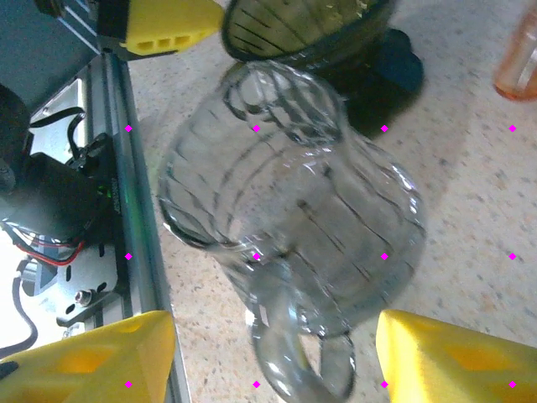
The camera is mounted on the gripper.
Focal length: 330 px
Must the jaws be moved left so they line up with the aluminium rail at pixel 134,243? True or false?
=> True.
